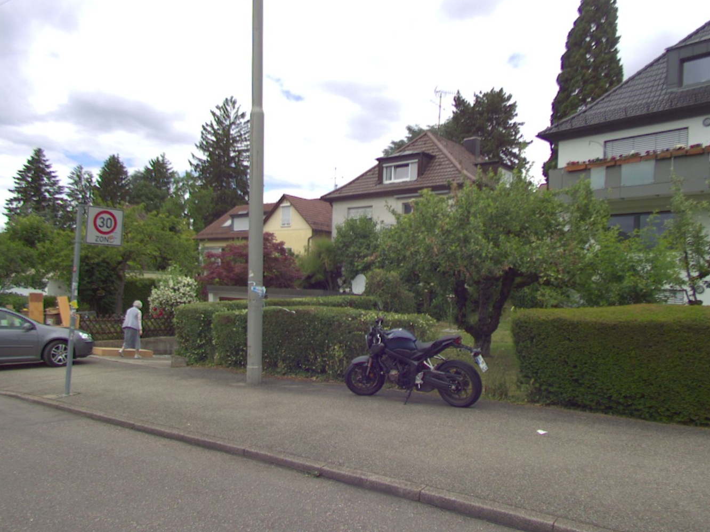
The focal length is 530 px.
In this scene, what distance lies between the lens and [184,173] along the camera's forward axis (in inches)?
2862

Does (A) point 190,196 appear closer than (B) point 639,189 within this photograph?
No

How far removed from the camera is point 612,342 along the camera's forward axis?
6376 millimetres

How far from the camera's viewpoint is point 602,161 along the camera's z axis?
1913 centimetres

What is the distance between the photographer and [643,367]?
20.4 ft

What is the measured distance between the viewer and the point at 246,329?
33.8ft

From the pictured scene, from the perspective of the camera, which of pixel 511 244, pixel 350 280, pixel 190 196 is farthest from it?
pixel 190 196

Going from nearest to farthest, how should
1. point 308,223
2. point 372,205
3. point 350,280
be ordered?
1. point 350,280
2. point 372,205
3. point 308,223

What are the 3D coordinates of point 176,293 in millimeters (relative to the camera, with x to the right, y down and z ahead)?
(-6214, 916, 18310)

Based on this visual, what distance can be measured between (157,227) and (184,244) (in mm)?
1319

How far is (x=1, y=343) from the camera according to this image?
37.4ft

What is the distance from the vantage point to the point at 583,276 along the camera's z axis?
35.6 ft

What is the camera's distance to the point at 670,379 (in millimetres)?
6065

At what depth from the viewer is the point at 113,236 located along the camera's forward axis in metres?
8.59

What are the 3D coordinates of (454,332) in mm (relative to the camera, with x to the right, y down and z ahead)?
(1273, 826, 6873)

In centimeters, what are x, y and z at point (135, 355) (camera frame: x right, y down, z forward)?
(-657, 260, 1559)

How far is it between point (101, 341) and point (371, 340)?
12.2 metres

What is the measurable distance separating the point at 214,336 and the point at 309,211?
33455 millimetres

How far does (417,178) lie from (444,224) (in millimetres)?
20770

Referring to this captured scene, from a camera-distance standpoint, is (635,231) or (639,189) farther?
(639,189)

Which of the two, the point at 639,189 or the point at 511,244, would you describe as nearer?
the point at 511,244

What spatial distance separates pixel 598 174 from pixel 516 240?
1275 cm

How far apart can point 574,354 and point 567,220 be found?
15.9ft
